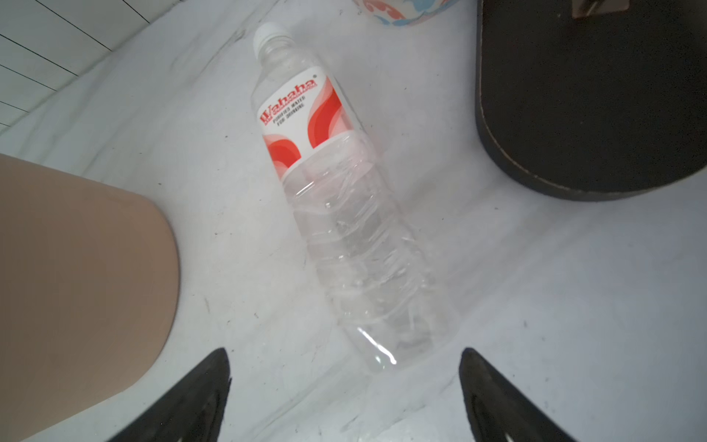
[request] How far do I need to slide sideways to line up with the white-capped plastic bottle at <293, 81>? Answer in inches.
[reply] Roughly 1.3 inches to the left.
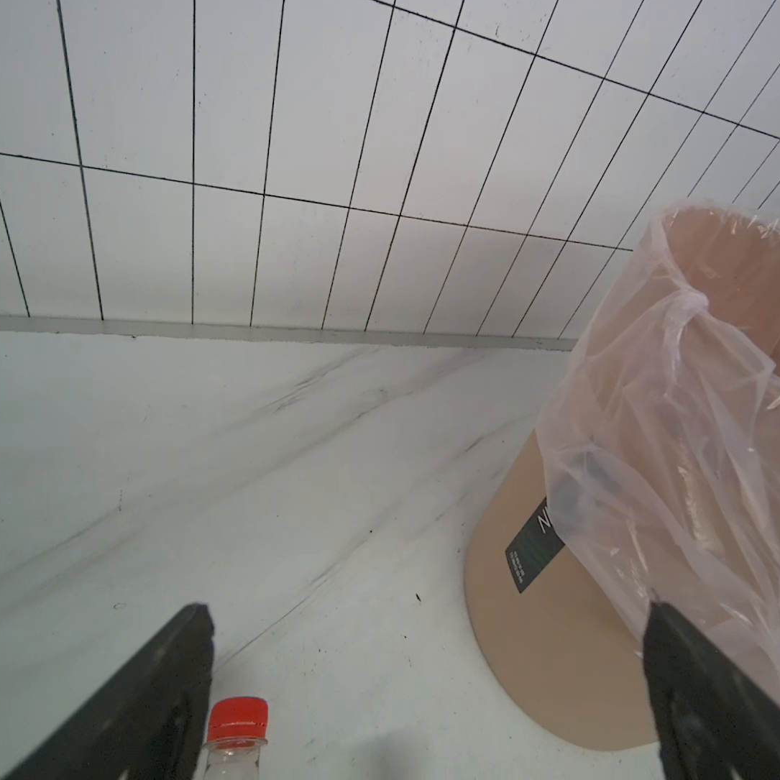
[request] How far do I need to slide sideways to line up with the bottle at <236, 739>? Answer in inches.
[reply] Roughly 3.4 inches to the left.
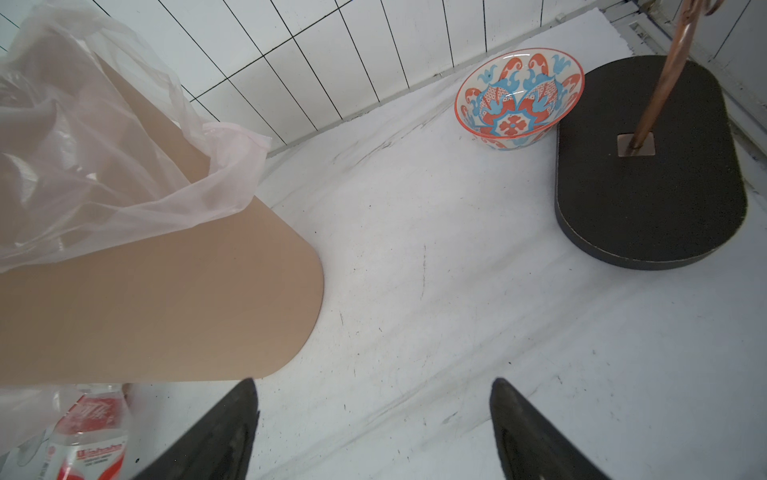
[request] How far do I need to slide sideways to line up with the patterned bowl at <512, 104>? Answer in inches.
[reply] Roughly 6.8 inches to the right.
